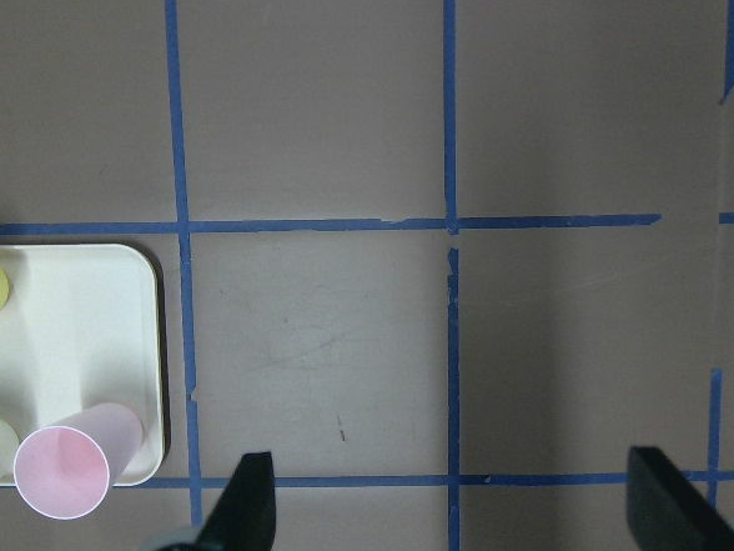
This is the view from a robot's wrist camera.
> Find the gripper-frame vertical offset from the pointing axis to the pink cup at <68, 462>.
down 14.7 cm
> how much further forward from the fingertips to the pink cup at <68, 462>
roughly 29.3 cm
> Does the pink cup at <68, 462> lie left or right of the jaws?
left
